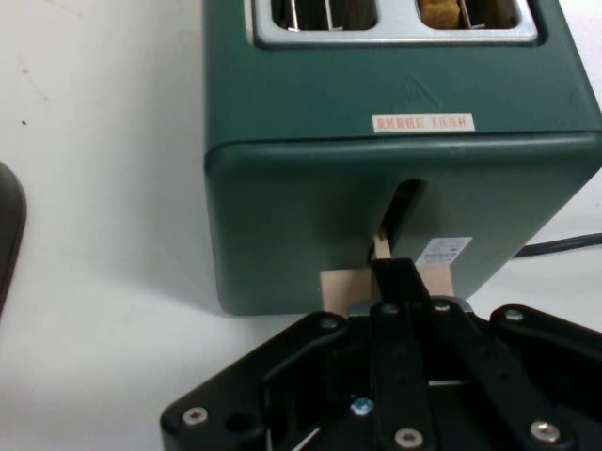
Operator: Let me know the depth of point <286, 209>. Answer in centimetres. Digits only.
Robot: 19.0
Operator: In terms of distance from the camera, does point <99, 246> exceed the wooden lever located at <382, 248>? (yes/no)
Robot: yes
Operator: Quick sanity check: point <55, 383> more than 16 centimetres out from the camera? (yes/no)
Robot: yes
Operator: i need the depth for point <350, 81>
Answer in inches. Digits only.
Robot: 7.0
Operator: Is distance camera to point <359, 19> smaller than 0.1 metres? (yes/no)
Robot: no
